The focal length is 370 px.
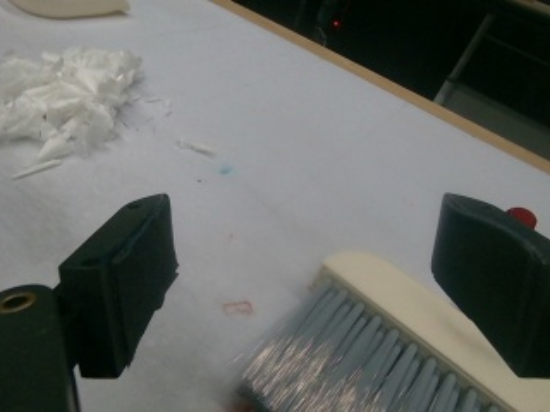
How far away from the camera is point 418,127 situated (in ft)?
1.262

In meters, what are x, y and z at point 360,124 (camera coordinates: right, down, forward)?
(0.082, -0.078, 0.358)

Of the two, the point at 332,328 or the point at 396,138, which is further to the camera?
the point at 396,138

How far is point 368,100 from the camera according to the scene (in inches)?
15.89

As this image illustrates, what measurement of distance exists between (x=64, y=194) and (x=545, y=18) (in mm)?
1297

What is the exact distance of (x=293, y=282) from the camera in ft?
0.661

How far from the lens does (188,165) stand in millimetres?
248

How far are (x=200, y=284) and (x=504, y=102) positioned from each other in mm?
1655

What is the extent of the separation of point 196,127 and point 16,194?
0.128 metres

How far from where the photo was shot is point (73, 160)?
223mm

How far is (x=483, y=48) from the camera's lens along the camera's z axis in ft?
4.665

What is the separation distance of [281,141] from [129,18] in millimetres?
247

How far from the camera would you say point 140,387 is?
0.476ft

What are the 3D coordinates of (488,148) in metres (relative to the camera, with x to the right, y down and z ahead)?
(0.227, -0.061, 0.395)

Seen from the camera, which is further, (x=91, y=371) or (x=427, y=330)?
(x=427, y=330)

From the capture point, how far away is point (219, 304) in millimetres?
180

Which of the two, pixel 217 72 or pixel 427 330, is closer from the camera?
pixel 427 330

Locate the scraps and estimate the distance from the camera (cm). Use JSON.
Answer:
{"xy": [52, 91], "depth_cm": 25.1}
